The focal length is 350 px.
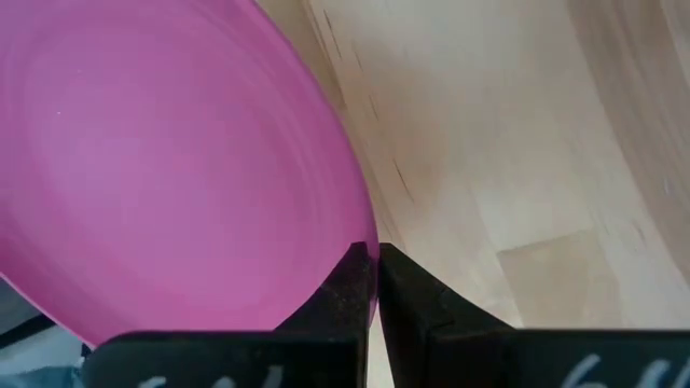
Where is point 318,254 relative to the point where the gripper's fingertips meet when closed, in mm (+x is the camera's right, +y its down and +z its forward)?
(-20, 5, 30)

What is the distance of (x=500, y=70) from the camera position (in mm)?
175

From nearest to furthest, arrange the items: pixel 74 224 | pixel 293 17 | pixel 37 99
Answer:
pixel 37 99, pixel 74 224, pixel 293 17

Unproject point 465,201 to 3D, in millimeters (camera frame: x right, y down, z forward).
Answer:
(69, 3, 199)

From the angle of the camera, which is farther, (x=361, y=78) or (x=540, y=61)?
(x=361, y=78)

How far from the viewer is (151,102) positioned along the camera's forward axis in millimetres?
143

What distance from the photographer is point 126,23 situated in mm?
130

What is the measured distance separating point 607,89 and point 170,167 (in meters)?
0.20

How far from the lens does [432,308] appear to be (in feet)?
0.22

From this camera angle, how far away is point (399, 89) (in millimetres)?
194

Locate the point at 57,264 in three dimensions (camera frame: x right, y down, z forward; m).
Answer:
(-0.145, 0.035, 0.176)

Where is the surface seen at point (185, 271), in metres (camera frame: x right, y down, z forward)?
(-0.076, 0.036, 0.168)

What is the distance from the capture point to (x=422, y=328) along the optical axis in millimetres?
65

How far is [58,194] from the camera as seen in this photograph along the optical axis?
169 mm

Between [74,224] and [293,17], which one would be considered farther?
[293,17]

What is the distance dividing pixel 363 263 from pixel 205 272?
0.10m

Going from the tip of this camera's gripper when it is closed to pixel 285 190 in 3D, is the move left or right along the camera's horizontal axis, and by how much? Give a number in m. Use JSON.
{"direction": "left", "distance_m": 0.034}

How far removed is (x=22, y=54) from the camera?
0.462ft

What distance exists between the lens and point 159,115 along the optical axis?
145 millimetres

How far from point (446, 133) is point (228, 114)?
4.56 inches

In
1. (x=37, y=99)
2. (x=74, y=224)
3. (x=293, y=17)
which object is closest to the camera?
(x=37, y=99)

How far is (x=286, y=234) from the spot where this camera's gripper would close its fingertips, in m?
0.05

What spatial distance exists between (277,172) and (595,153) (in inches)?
6.06

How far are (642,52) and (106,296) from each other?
0.925 ft

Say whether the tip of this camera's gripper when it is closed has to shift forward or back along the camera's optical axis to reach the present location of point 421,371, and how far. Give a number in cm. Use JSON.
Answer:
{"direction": "back", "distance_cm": 4.1}

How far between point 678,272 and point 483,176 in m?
0.10

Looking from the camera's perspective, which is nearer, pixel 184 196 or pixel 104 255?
pixel 184 196
